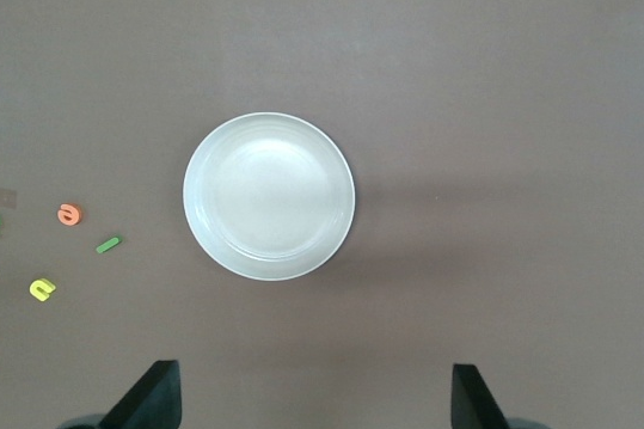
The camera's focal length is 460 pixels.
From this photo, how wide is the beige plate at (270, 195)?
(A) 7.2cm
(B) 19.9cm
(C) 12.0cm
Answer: B
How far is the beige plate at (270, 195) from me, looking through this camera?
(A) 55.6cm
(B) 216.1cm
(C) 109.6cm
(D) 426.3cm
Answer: A
